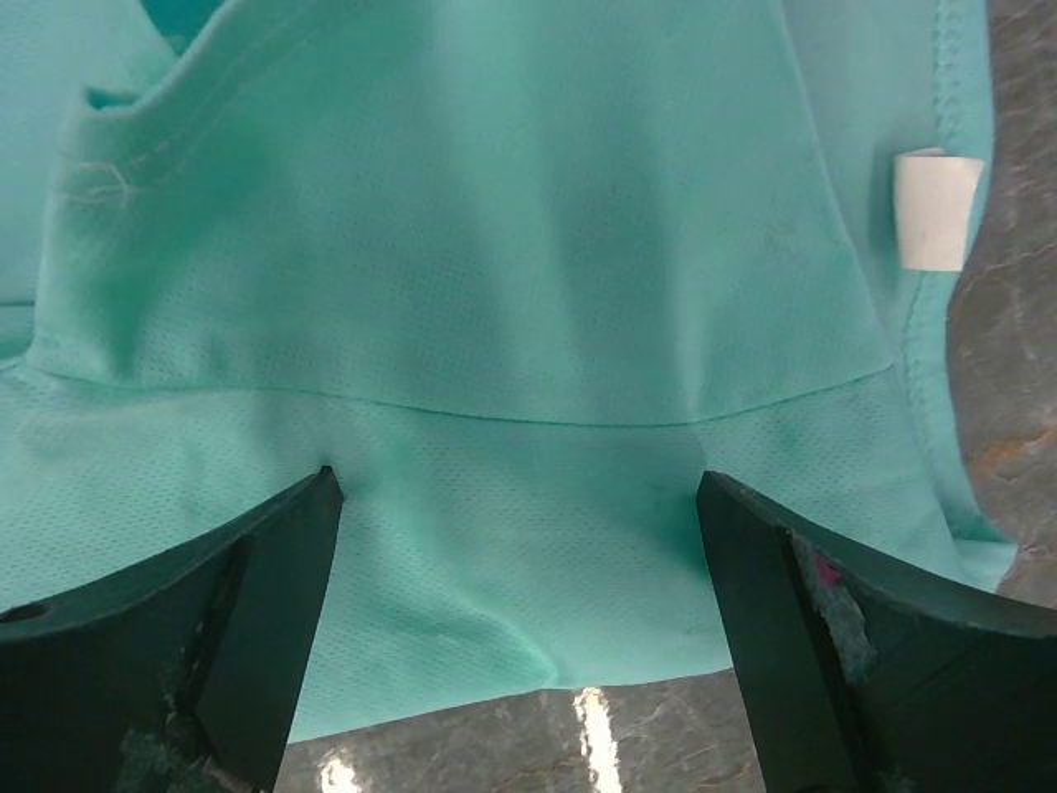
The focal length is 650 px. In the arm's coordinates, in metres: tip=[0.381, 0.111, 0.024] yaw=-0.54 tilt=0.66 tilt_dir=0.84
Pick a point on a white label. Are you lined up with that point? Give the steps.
White label: at (935, 207)
Going straight down, the gripper lands at: (517, 488)
Gap right in the picture ~ 0.099 m
Gap up in the picture ~ 0.064 m
Picture right, in the arm's axes = (cos(yaw), sin(yaw)) = (cos(-0.54), sin(-0.54)) = (0.858, -0.514)
Picture up, in the arm's axes = (-sin(yaw), cos(yaw)) = (0.514, 0.858)
Move = gap right * picture right + gap up * picture up = 0.099 * (0.858, -0.514) + 0.064 * (0.514, 0.858) = (0.118, 0.004) m
New position = tip + move = (0.381, 0.111) + (0.118, 0.004) = (0.499, 0.115) m
Length of the move = sqrt(0.118**2 + 0.004**2) = 0.118 m
Lined up (within 0.02 m)? 0.118 >= 0.02, so no
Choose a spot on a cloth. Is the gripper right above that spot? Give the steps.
Cloth: at (529, 331)
Going straight down, the gripper lands at: (517, 488)
Gap right in the picture ~ 0.004 m
Gap up in the picture ~ 0.036 m
Picture right, in the arm's axes = (cos(yaw), sin(yaw)) = (cos(-0.54), sin(-0.54)) = (0.858, -0.514)
Picture up, in the arm's axes = (-sin(yaw), cos(yaw)) = (0.514, 0.858)
Move = gap right * picture right + gap up * picture up = 0.004 * (0.858, -0.514) + 0.036 * (0.514, 0.858) = (0.022, 0.029) m
New position = tip + move = (0.381, 0.111) + (0.022, 0.029) = (0.403, 0.140) m
Length of the move = sqrt(0.022**2 + 0.029**2) = 0.036 m
Lined up (within 0.02 m)? 0.036 >= 0.02, so no
